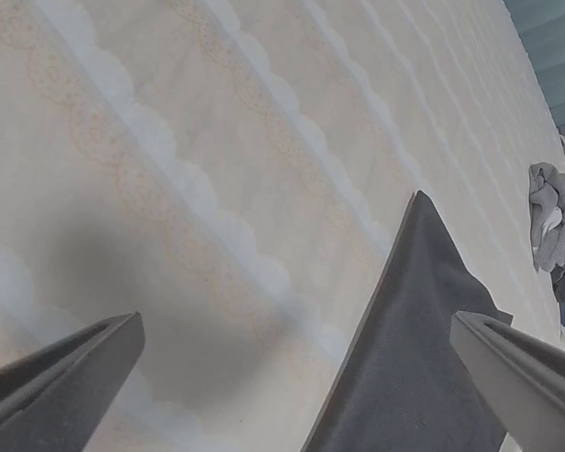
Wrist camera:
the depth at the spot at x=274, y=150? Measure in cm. It's roughly 17.3 cm from the lens.
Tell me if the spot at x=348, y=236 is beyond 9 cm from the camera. Yes.
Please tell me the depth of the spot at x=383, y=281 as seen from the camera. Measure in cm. Depth: 21.8 cm.
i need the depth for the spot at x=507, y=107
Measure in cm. It's 52.8 cm away.
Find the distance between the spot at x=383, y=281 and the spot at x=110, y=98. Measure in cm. 18.9 cm
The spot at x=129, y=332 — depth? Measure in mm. Depth: 94 mm.
